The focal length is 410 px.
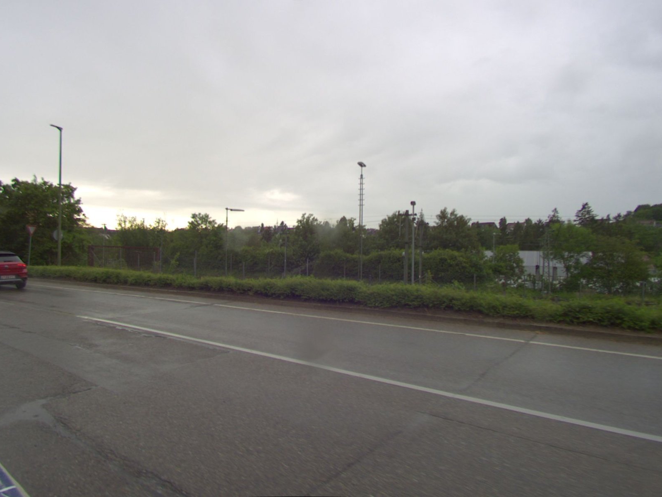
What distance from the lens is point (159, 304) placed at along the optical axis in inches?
451

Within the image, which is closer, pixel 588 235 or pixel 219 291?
pixel 219 291

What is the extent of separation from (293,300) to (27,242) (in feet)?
90.2

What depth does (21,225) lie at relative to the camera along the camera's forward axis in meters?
28.5

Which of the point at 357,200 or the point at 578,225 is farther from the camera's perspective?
the point at 578,225

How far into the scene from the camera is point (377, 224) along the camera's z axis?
66.6m

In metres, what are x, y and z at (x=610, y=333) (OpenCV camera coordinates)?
(4.62, 1.37, 7.20)

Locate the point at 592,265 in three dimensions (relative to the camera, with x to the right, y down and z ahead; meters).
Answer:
(29.57, 1.91, 49.16)

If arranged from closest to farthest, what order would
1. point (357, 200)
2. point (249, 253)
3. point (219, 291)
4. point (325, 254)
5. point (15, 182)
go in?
1. point (219, 291)
2. point (15, 182)
3. point (357, 200)
4. point (325, 254)
5. point (249, 253)

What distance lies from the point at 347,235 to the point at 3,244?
4653 centimetres

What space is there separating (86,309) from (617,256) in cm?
5444

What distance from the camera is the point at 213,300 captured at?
12.6 m

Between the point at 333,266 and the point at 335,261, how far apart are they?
2.79 ft

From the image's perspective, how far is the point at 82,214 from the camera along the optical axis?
30410mm

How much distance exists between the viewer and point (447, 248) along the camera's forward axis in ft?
201

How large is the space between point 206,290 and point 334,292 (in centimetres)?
537

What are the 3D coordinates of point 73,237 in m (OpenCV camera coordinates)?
(-19.46, -0.83, 29.88)

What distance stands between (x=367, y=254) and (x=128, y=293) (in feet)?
173

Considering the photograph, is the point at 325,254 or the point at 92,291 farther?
the point at 325,254

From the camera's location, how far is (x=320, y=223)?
7400cm

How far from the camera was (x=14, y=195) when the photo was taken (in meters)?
27.7

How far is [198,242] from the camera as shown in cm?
7561

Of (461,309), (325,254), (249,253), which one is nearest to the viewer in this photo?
(461,309)
